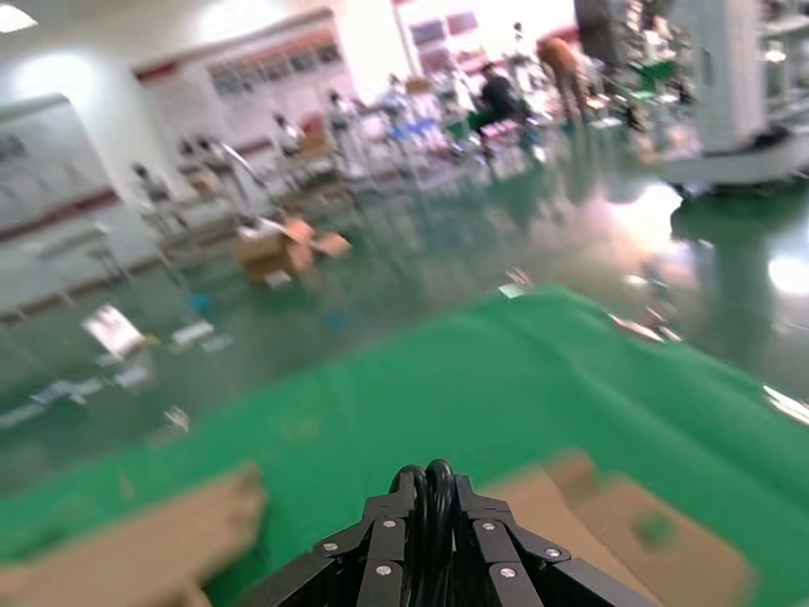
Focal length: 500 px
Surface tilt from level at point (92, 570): 4 deg
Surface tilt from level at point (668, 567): 27 deg
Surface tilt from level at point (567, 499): 7 deg
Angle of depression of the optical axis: 20 deg
